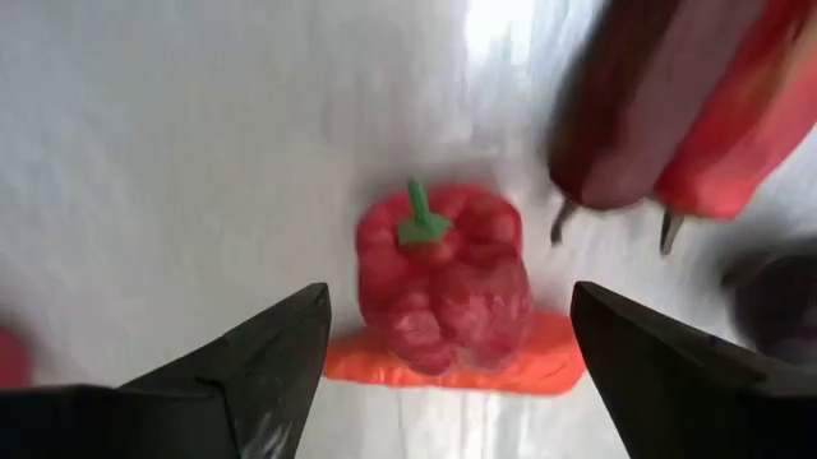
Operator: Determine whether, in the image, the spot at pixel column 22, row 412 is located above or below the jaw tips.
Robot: below
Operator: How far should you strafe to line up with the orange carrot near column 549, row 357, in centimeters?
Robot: right: 5.2 centimeters
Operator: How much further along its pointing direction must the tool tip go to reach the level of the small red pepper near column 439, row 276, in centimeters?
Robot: 3.0 centimeters
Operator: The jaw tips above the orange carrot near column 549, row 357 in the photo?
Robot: yes
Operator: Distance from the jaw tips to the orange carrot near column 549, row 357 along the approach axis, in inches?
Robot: 2.4 inches
